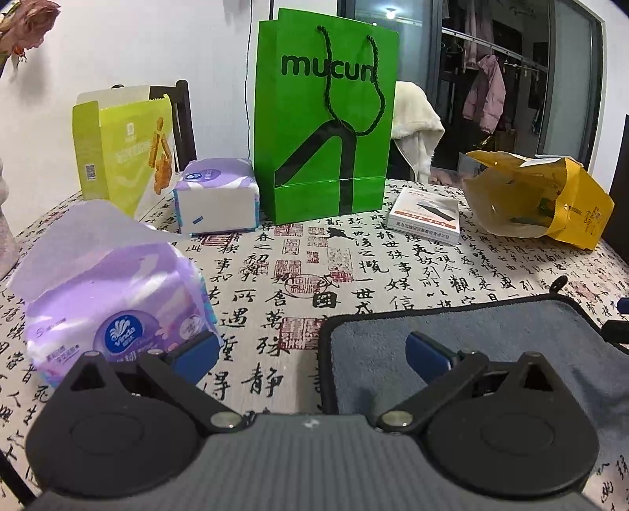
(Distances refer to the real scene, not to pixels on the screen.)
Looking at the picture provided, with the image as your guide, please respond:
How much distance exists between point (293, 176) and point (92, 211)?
0.827 ft

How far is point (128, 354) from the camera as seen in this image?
0.154m

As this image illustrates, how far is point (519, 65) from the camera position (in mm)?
1881

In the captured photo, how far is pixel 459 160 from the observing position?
297.9 cm

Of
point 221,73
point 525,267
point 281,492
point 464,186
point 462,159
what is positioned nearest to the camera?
point 281,492

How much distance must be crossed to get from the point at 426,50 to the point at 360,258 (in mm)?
1906

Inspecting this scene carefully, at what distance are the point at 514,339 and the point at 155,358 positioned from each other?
0.827 feet

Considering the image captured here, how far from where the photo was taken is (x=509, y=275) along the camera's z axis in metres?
0.293

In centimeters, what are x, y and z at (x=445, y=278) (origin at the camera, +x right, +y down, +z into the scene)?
(13.9, 1.7, 28.7)

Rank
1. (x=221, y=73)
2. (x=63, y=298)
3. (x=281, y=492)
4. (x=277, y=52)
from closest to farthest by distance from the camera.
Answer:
(x=281, y=492) → (x=63, y=298) → (x=277, y=52) → (x=221, y=73)

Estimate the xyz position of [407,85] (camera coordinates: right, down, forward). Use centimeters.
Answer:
(41.1, -76.4, 106.3)

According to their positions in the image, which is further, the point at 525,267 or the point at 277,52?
the point at 525,267

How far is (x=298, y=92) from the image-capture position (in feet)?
0.955

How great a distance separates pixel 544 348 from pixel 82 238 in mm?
345

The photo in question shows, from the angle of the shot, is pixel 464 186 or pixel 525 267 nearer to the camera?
pixel 525 267

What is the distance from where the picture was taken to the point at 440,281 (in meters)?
0.283

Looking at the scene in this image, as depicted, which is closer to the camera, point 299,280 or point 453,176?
point 299,280

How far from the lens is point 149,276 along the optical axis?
16.2 cm

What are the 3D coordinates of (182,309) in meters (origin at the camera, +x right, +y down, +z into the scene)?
(-0.086, 0.031, 0.178)

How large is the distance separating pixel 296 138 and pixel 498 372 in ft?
1.028

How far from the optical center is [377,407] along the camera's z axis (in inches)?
5.94

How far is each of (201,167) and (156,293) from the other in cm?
24.1

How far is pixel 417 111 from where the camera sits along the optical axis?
1085mm
